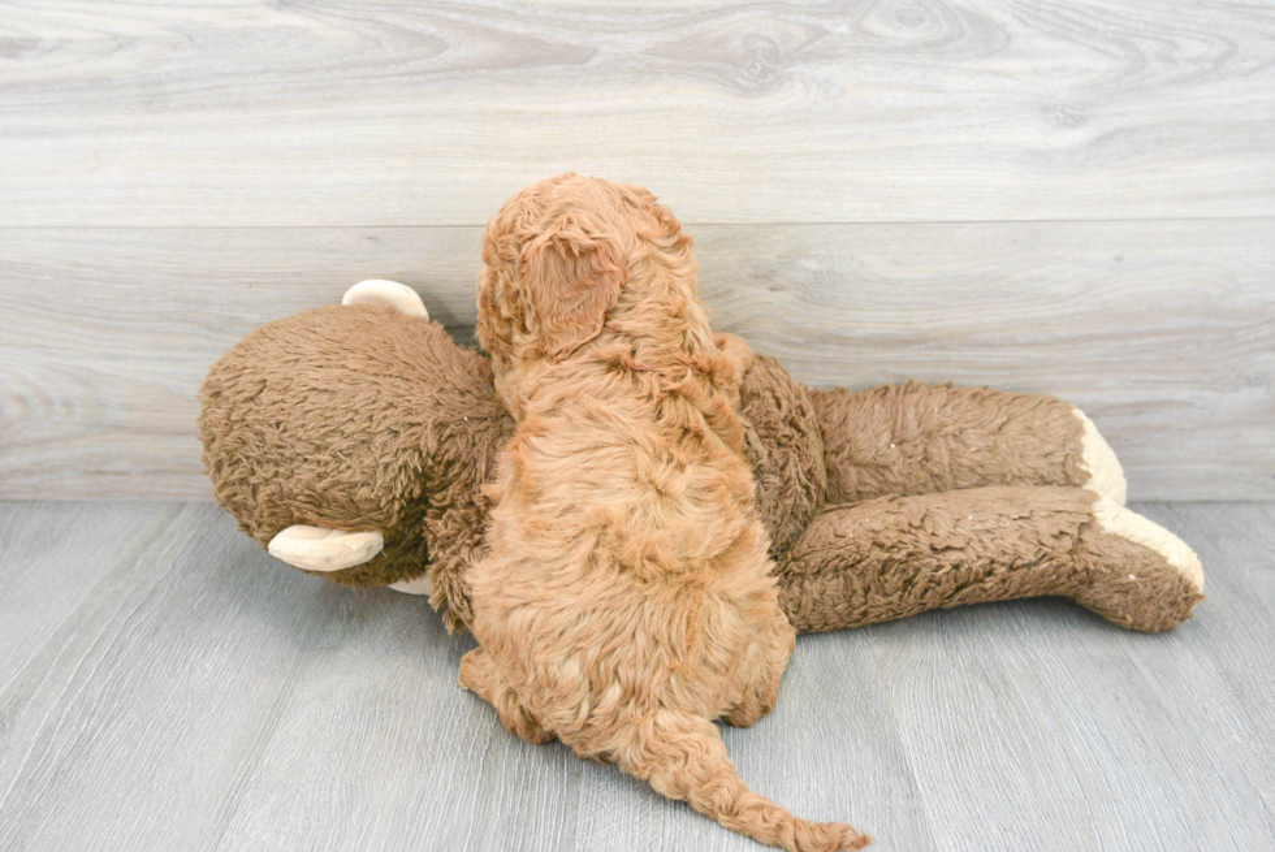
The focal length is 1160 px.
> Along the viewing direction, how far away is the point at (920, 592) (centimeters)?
It's about 62.9 centimeters away.
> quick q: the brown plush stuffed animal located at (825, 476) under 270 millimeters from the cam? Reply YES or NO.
NO.
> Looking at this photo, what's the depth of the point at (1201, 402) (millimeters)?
Roughly 732 millimeters from the viewpoint.
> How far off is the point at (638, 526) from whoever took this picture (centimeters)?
About 53.0 centimeters from the camera.
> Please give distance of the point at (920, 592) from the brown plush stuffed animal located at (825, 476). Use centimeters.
Estimated: 8.5 centimeters.
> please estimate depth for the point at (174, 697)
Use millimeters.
About 612 millimeters from the camera.
